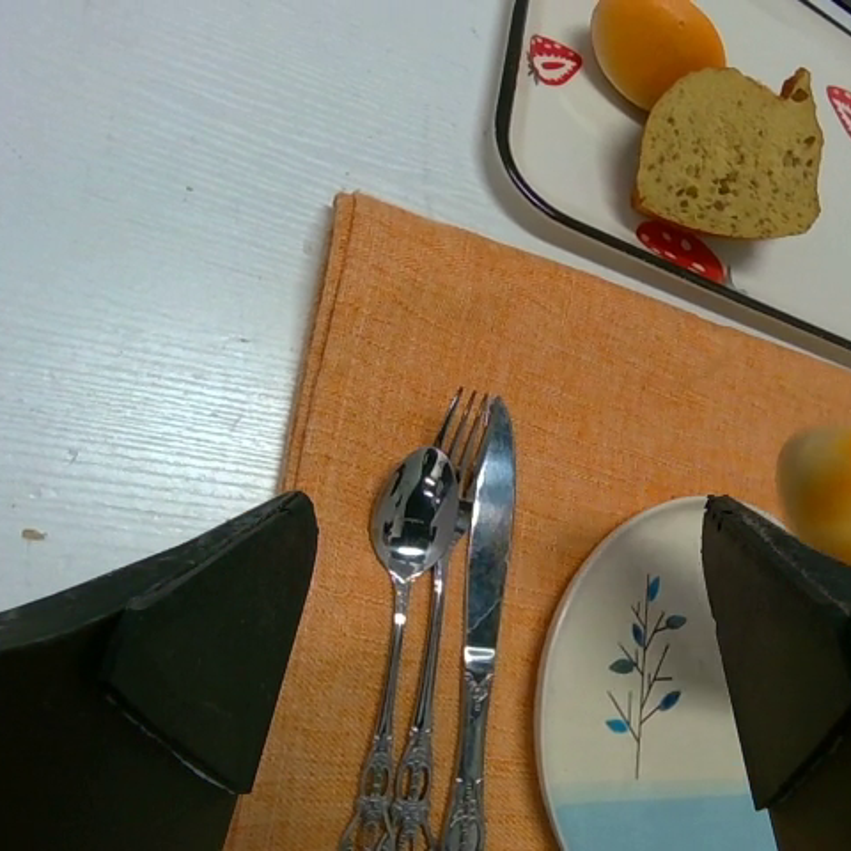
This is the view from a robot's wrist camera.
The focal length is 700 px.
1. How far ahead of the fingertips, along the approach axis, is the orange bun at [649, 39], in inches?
12.7 in forward.
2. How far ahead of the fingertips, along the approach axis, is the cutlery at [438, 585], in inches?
2.1 in forward.
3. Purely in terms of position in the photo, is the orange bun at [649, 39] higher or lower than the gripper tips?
In the photo, the orange bun at [649, 39] appears higher than the gripper tips.
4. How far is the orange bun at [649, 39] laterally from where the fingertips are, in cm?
6.8 cm to the right, approximately.
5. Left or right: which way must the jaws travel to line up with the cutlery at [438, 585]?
That's left.
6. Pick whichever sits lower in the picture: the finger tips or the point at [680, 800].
In the picture, the point at [680, 800] appears lower than the finger tips.
